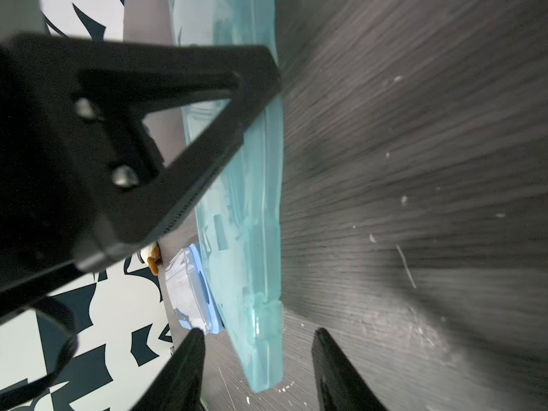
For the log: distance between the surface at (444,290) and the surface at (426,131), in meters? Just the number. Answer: 0.054
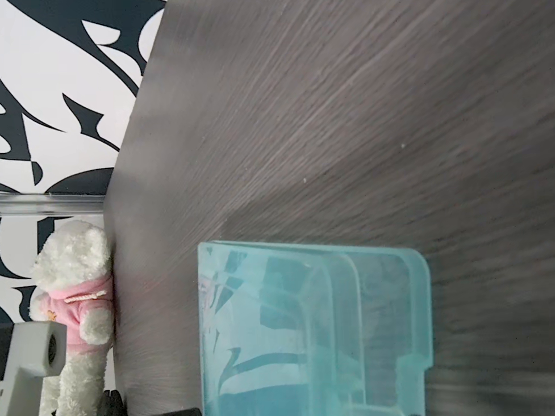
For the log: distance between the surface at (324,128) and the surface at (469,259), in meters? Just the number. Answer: 0.076
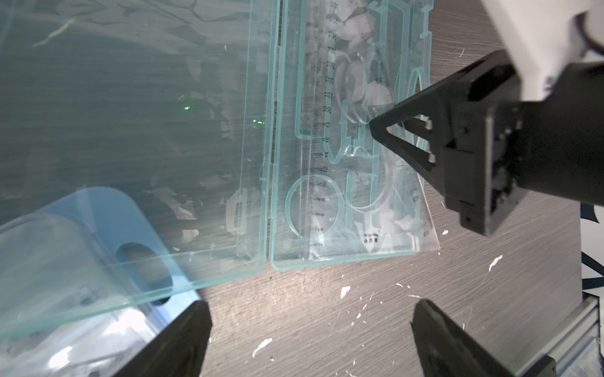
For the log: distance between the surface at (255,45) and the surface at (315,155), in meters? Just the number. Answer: 0.086
